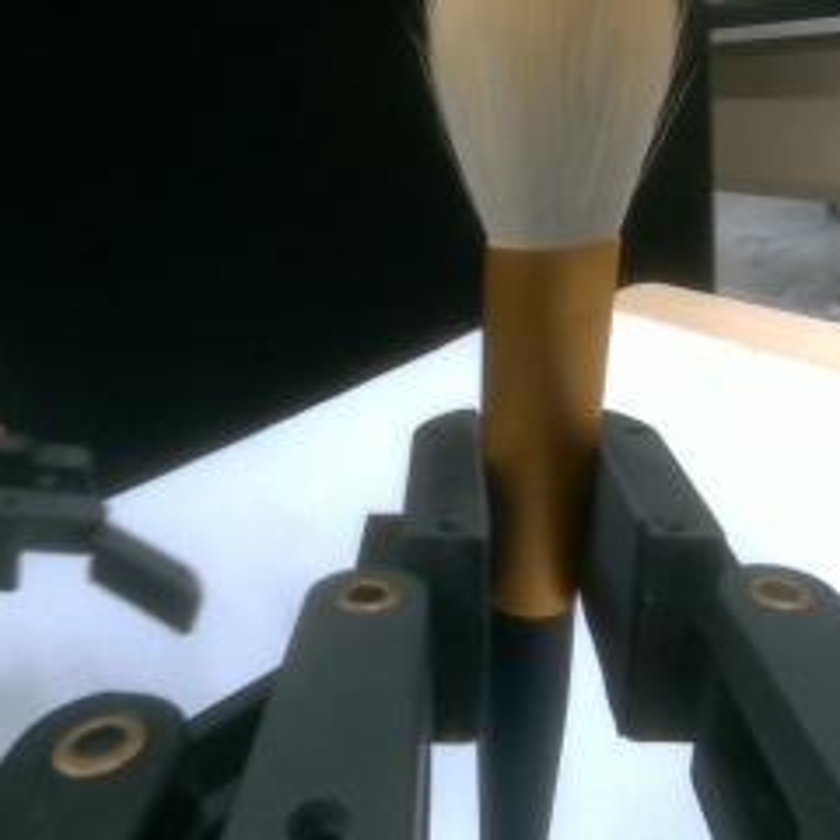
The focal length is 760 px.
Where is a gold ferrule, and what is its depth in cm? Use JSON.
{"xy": [547, 288], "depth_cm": 8.4}
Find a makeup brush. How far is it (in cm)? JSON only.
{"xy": [547, 68], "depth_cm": 7.4}
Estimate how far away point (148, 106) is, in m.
0.690
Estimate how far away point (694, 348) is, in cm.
51.6
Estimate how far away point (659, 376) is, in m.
0.493
